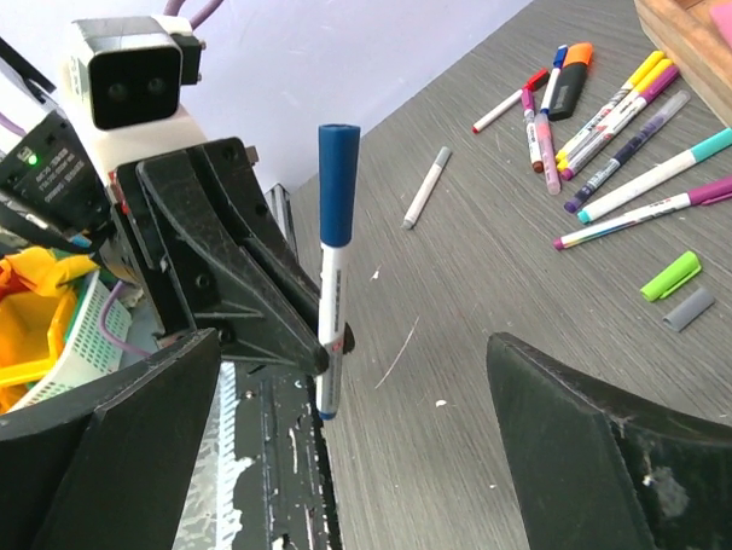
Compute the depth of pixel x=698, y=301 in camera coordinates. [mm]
304 mm.

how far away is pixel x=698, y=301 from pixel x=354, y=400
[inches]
Roughly 11.0 in.

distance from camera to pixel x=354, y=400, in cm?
It's about 44.0 cm away.

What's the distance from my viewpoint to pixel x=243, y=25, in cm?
69.4 cm.

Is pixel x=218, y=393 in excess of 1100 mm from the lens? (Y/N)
N

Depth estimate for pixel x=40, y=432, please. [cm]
Roughly 6.9 cm from the viewpoint.

